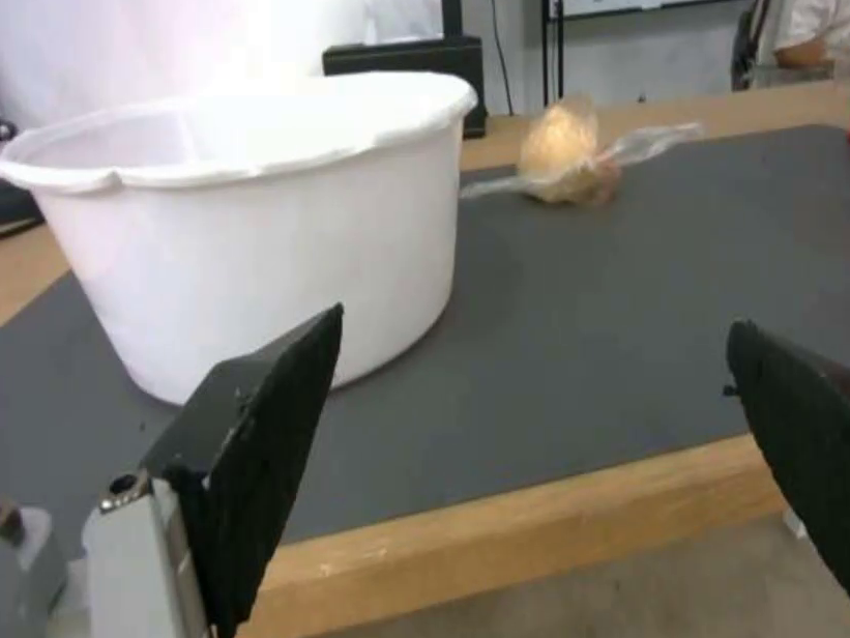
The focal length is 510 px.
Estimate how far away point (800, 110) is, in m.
0.689
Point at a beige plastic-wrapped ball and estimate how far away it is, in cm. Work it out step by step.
Location: (562, 142)
Edge pixels: (521, 174), (597, 144)
Size in pixels = sqrt((597 - 521)**2 + (174 - 144)**2) = 82 px
True size ~ 6.7 cm
Distance from the camera = focal length * true size / size in pixels = 510 * 6.7 / 82 = 41.7 cm
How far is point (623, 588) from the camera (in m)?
1.113
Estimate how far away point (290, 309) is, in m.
0.216
